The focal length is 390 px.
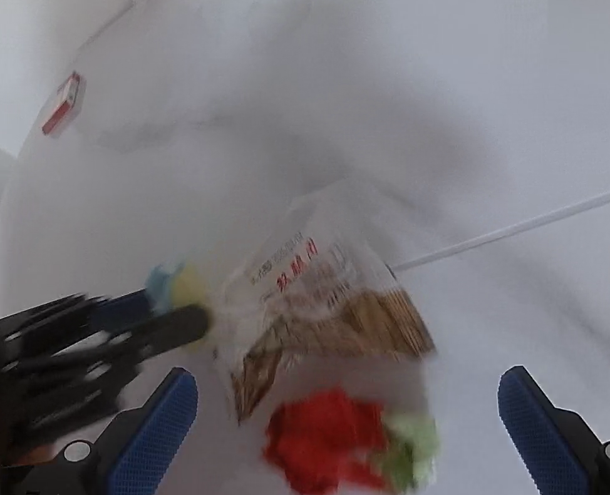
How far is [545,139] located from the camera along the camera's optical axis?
185mm

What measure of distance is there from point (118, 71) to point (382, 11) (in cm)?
43.7

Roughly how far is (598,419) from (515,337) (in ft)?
0.198

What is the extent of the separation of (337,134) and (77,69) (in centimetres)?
75.1

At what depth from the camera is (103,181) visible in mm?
389

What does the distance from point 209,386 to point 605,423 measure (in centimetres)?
22.3

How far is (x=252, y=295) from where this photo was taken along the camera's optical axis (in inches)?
7.31

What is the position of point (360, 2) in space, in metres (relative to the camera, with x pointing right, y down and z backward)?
(0.045, -0.228, -0.305)

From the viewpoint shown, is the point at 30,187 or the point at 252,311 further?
the point at 30,187

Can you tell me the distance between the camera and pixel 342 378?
19.2 centimetres

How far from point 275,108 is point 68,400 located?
0.254 meters

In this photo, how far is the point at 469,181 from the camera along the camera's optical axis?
0.652 ft

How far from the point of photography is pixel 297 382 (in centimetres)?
20.3

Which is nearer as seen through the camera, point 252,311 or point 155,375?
point 252,311

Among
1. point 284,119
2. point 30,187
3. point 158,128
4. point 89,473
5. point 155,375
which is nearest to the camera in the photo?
point 89,473

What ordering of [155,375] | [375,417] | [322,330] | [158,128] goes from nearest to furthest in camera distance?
[375,417] → [322,330] → [155,375] → [158,128]

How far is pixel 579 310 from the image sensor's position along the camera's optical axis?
0.149 meters

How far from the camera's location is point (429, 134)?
22.1cm

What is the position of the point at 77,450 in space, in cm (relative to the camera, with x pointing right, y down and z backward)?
(-5.3, 4.5, -6.8)

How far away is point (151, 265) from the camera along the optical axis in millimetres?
293

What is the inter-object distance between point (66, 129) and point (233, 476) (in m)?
0.595

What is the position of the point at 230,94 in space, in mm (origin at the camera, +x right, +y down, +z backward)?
(-69, -138, -328)

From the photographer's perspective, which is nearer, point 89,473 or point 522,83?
point 89,473
